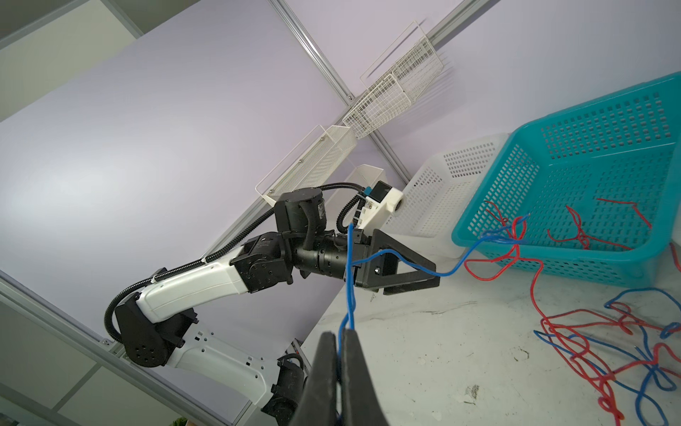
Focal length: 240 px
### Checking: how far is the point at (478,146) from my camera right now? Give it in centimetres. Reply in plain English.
From the viewpoint of this photo, the point at (478,146) is 67 centimetres away.

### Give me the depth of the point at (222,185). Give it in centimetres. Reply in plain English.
Along the camera's viewing axis, the point at (222,185) is 74 centimetres out.

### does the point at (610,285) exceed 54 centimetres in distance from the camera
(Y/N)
N.

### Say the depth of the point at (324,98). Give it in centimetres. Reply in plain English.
The z-distance from the camera to the point at (324,98) is 90 centimetres.

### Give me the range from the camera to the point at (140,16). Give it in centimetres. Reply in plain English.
The image puts the point at (140,16) at a depth of 82 centimetres.

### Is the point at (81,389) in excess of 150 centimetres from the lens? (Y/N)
N.

